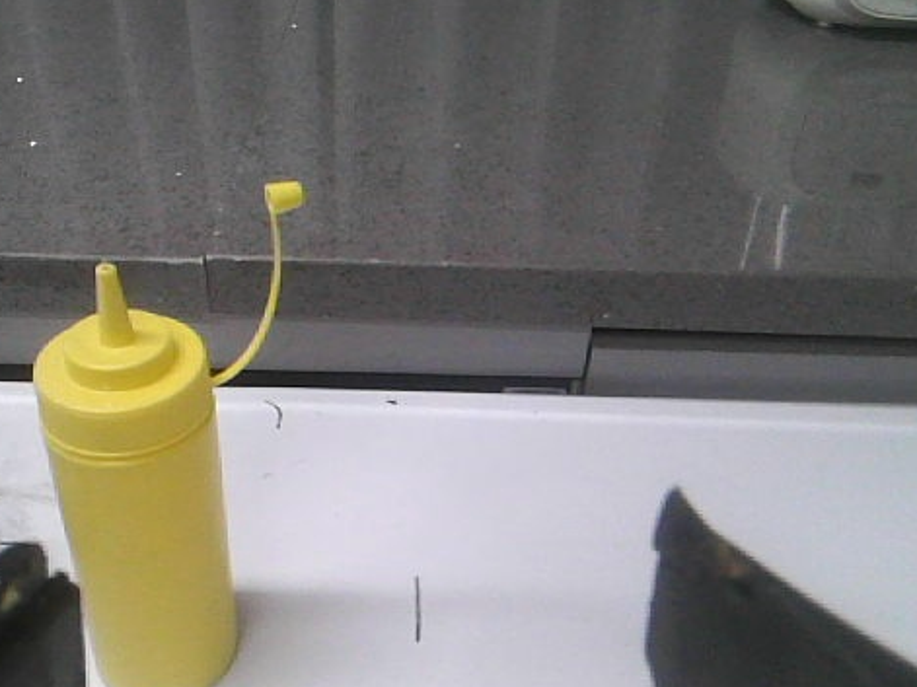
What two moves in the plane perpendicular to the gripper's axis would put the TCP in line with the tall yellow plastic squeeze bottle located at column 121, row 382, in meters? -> The in-plane displacement from the gripper axis to the tall yellow plastic squeeze bottle located at column 121, row 382 amounts to 0.078 m left and 0.055 m down.
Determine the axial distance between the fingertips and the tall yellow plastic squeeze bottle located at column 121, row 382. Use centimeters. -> The remaining forward travel before the fingers are even with the tall yellow plastic squeeze bottle located at column 121, row 382 is 19.9 cm.
